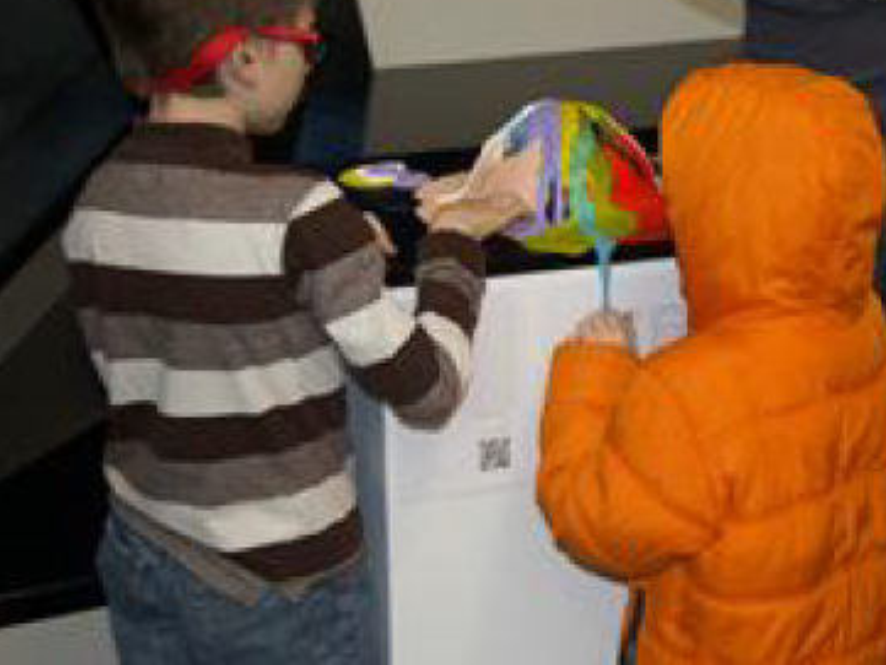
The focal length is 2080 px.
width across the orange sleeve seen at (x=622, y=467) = 0.5 feet.
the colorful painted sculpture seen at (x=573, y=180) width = 0.7 feet.
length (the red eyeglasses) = 0.6 feet.
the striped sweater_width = 1.3 feet.
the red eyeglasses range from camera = 6.6 feet.
